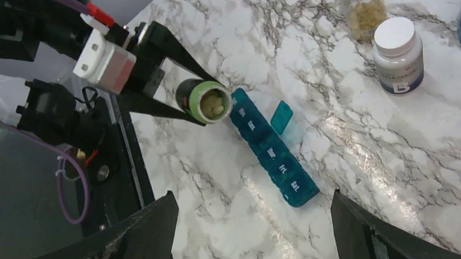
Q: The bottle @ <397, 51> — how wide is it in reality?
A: Approximately 4.8 cm
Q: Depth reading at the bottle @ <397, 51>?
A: Approximately 32.3 cm
